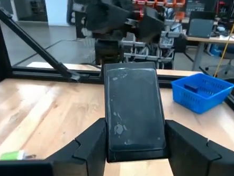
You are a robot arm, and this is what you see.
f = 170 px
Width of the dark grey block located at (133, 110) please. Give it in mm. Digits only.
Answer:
33
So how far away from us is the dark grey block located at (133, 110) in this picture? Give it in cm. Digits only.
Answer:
9.8
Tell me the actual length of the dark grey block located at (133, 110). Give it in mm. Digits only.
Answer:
58
